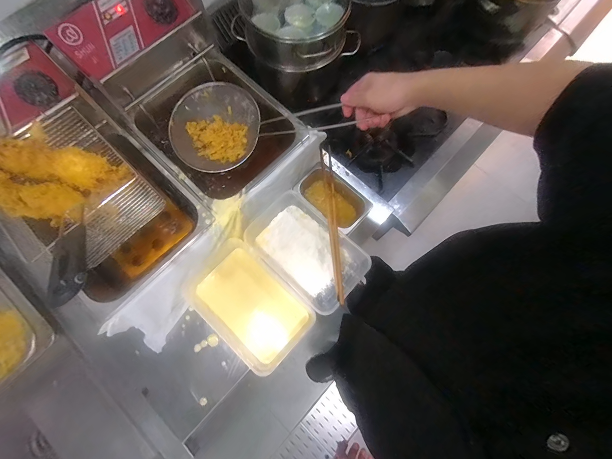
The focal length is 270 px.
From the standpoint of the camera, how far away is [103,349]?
0.591 m

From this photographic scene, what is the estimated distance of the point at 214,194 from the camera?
0.611 meters

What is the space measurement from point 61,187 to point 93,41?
27.7 cm

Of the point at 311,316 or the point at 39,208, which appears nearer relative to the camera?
the point at 39,208

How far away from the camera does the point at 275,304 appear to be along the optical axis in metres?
0.604

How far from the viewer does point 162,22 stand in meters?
0.542

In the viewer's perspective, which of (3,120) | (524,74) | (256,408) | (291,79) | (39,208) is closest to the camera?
(524,74)

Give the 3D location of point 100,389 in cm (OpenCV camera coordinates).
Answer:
(-44.8, 34.8, 59.4)

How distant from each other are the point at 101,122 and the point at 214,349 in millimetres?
518

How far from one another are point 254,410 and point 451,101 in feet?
4.861

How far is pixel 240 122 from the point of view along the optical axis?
0.634 m

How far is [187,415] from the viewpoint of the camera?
0.575 m

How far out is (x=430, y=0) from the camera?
0.832 metres

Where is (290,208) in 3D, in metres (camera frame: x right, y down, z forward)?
(-0.037, -0.051, 0.672)

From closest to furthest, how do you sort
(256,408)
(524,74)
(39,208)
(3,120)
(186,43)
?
(524,74) → (39,208) → (3,120) → (186,43) → (256,408)

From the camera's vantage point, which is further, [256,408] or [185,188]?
[256,408]

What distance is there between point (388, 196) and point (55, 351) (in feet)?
2.995

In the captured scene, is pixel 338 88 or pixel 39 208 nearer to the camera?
pixel 39 208

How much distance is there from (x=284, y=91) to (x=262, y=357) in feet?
2.163

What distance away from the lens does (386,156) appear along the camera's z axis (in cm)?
76.5

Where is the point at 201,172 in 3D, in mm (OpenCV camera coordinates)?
(-232, -126, 607)

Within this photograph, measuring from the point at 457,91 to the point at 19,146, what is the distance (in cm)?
65.7

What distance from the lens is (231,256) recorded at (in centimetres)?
62.1
